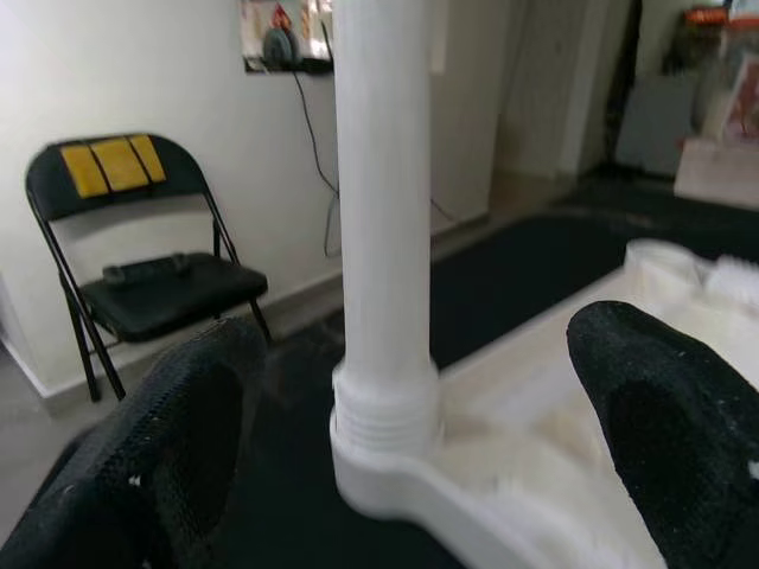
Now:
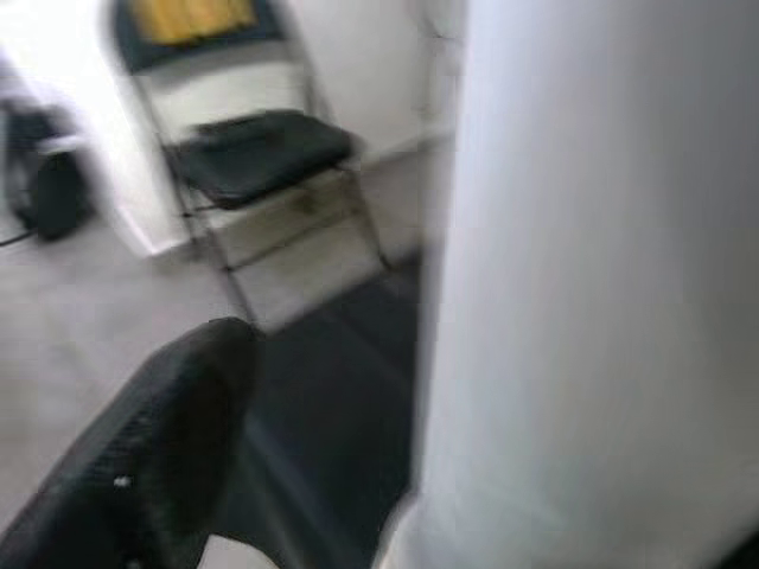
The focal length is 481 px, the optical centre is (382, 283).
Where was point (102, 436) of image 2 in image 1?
on the gripper
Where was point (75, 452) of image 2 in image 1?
on the gripper
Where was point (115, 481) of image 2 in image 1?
on the gripper
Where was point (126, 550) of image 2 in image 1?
on the gripper
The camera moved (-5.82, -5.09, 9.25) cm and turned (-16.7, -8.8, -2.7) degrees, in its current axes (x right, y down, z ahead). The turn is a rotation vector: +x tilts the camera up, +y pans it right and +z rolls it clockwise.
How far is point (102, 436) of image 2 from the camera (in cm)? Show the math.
Match in image 1: it moves with the camera, so can't triangulate
Depth ≈ 6.3 cm
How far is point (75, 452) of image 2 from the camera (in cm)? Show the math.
Match in image 1: it moves with the camera, so can't triangulate
Depth ≈ 6.2 cm
